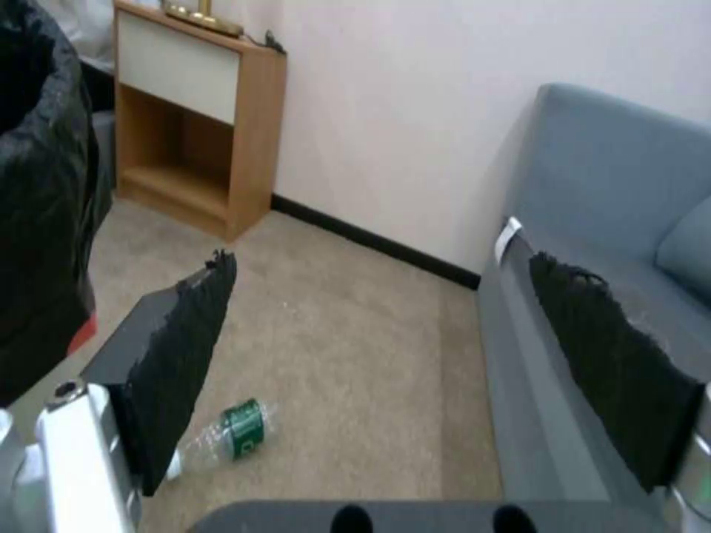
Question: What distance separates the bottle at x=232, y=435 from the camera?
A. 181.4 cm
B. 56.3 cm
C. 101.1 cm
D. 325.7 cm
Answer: B

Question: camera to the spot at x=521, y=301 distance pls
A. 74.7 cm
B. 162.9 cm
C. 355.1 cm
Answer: A

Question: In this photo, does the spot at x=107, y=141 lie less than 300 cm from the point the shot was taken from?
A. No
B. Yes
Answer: B

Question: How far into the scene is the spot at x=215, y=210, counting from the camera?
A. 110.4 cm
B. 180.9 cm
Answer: A

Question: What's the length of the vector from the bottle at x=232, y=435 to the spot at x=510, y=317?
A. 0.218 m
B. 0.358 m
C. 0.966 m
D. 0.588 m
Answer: D

